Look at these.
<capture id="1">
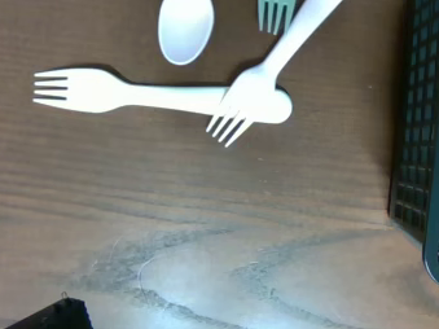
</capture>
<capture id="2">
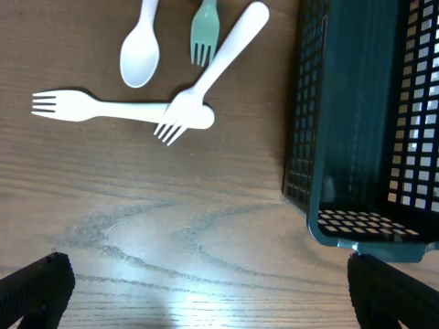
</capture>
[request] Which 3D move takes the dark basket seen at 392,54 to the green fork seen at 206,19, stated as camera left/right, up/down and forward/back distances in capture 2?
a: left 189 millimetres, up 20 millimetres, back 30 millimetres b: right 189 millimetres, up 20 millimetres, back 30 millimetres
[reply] a
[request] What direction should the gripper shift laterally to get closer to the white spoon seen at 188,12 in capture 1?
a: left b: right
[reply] a
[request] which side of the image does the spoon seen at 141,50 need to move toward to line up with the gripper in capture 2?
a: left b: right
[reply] b
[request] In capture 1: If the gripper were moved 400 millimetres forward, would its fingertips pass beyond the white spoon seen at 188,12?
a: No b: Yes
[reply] b
